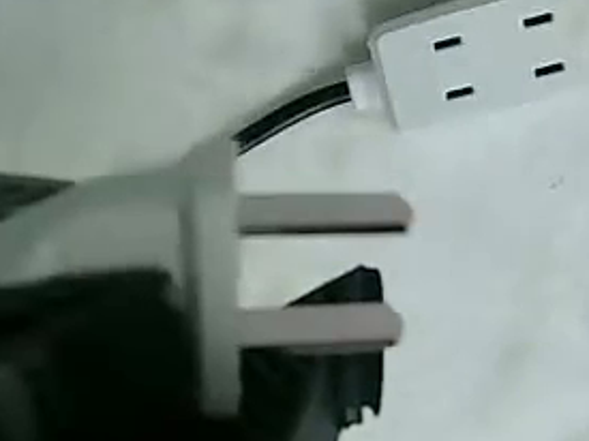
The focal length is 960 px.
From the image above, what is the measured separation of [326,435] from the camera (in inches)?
4.67

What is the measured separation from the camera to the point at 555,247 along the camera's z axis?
0.251 meters

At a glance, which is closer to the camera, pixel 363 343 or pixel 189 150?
pixel 363 343

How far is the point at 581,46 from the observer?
0.240m

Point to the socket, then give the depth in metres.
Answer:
[472,65], 0.230 metres

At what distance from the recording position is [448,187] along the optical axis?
0.248m

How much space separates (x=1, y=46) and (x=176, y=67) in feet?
0.134

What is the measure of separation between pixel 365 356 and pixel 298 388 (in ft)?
0.058

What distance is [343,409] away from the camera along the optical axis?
12.5 cm

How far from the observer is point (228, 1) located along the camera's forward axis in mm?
239

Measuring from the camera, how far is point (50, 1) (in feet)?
0.786

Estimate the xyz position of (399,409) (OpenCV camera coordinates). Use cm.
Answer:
(2.8, 5.1, 26.1)

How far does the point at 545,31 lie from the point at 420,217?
0.058m

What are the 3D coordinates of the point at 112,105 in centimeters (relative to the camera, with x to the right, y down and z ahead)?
(-4.4, -2.8, 24.5)

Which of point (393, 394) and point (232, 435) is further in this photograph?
point (393, 394)

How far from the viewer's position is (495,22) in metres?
0.226

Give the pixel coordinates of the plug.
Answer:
(86, 249)

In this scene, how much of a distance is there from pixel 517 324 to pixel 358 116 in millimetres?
71
